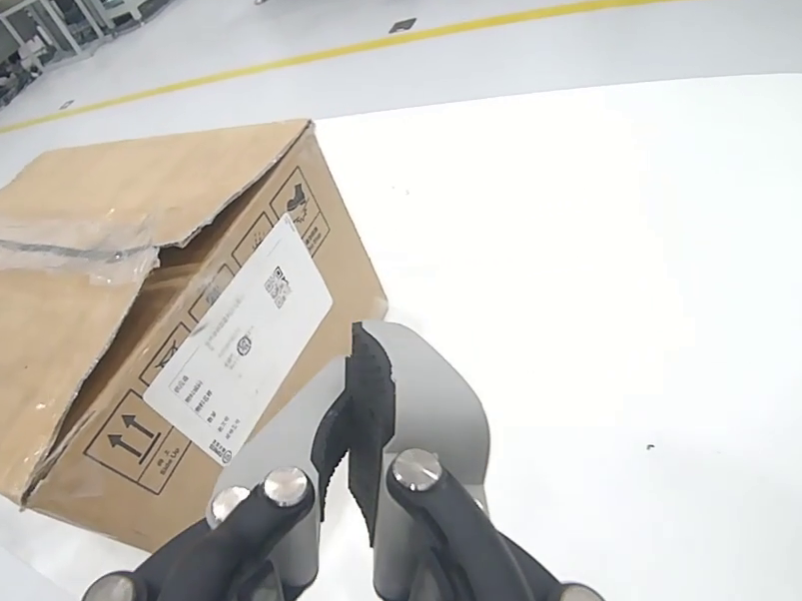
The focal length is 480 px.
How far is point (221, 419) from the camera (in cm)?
26.1
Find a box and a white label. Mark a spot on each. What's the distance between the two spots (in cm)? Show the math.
Box: pixel (80, 306), depth ≈ 23.0 cm
White label: pixel (213, 390), depth ≈ 25.2 cm
Offset across the image ≈ 7.1 cm
Depth offset = 25.2 - 23.0 = 2.2 cm
Distance = sqrt(offset across the image^2 + depth offset^2) = sqrt(7.1^2 + 2.2^2) = 7.4 cm
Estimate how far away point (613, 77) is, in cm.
147.5
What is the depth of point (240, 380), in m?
0.267
